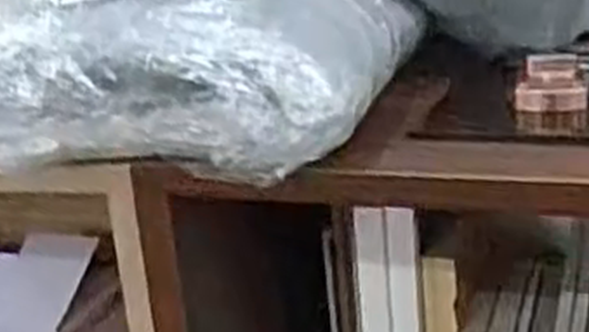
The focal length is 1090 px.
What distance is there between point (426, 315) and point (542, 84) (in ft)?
0.58

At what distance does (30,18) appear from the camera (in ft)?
1.76

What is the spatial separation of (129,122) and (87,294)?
32.4cm

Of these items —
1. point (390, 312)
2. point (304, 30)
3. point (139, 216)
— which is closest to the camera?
point (304, 30)

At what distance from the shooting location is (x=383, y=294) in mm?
684

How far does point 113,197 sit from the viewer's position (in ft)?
1.89

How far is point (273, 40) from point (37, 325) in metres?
0.42

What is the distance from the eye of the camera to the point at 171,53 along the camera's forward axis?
50.6 cm

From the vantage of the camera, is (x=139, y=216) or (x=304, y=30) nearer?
(x=304, y=30)

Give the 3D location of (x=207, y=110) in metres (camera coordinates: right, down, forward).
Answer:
(-0.041, -0.026, 0.507)

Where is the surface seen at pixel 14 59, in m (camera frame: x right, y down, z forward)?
(-0.140, -0.053, 0.536)

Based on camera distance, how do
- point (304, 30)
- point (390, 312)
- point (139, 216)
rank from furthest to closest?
1. point (390, 312)
2. point (139, 216)
3. point (304, 30)

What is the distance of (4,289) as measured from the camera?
85.3 centimetres

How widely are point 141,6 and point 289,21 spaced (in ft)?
0.25

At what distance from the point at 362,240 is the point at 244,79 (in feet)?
0.71

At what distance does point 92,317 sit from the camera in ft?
2.71

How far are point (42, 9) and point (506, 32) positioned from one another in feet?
0.89

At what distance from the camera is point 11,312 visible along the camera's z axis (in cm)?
84.6

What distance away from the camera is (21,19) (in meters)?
0.54

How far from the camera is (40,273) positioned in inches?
33.26

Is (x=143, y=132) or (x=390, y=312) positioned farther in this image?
(x=390, y=312)

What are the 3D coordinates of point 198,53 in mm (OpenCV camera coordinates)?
(-44, -52, 500)

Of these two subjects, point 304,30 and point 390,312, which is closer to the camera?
point 304,30
